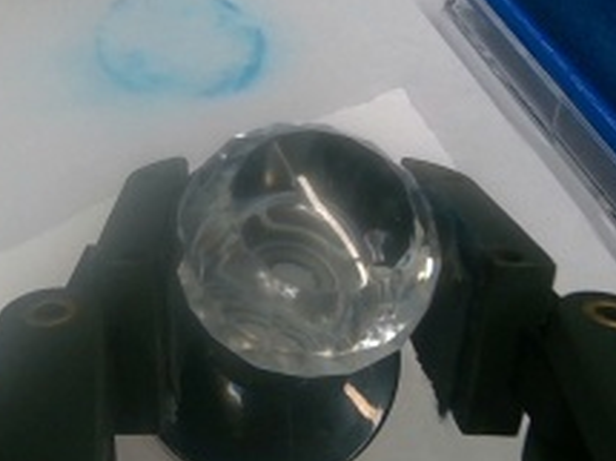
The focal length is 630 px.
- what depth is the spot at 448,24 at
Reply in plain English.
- Along the camera's viewing axis, the spot at 448,24 is 196 mm out.
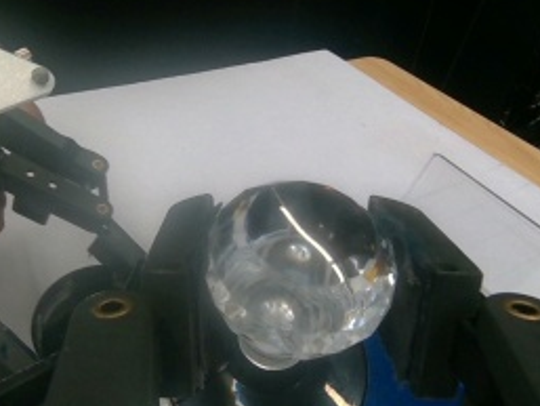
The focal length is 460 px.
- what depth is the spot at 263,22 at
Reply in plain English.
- Along the camera's viewing axis, the spot at 263,22 is 1246 mm out.
